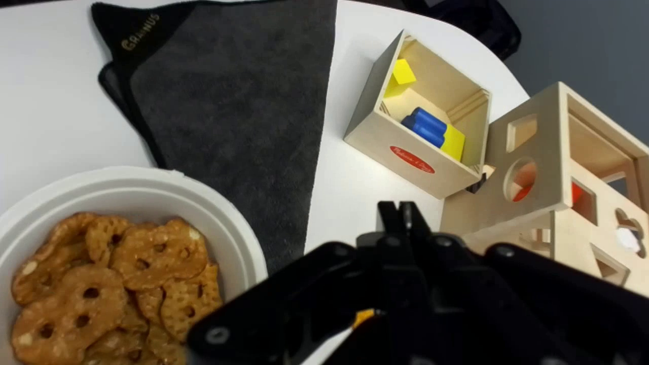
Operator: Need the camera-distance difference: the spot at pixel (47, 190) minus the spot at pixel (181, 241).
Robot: -4.4 cm
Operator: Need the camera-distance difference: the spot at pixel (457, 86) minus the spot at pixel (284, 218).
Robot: 12.9 cm
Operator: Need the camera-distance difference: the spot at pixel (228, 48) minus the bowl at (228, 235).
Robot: 10.9 cm
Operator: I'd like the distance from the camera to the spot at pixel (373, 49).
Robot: 46.5 cm
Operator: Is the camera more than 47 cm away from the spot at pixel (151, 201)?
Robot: nope
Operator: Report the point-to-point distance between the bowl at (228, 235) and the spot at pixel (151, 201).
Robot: 5.5 cm
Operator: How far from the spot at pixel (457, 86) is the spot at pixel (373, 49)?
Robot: 11.1 cm
